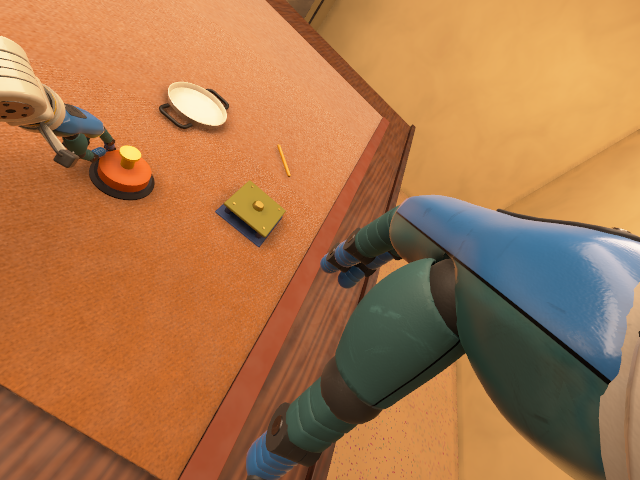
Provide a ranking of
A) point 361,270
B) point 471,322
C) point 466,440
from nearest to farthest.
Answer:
1. point 471,322
2. point 361,270
3. point 466,440

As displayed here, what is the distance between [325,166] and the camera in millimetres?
1100

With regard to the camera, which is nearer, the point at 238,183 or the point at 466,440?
the point at 238,183

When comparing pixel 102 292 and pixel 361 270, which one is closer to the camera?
pixel 361 270

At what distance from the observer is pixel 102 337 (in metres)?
0.456

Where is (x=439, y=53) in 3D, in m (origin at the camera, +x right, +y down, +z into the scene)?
(1.127, -1.759, 2.906)

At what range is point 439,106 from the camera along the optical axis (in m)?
3.163

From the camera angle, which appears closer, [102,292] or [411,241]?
[411,241]

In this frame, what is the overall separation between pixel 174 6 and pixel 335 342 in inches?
47.64

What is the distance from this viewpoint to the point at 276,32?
147.7cm

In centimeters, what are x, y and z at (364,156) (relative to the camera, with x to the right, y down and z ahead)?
(19.1, -35.9, 132.6)

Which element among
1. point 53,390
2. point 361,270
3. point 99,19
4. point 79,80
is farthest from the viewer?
point 99,19

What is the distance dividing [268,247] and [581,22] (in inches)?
132.16

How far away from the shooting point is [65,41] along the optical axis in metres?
0.697

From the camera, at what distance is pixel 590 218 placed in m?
2.536

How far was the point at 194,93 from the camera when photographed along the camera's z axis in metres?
0.863

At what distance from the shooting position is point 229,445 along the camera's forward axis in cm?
47.5

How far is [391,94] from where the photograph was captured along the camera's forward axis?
127.48 inches

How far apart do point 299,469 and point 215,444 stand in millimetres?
167

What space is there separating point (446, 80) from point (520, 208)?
1570 mm

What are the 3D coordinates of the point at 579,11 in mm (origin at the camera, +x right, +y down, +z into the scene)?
(2074, -1826, 2464)

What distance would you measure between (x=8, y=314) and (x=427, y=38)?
3457mm

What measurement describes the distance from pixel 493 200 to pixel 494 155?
54.2 centimetres
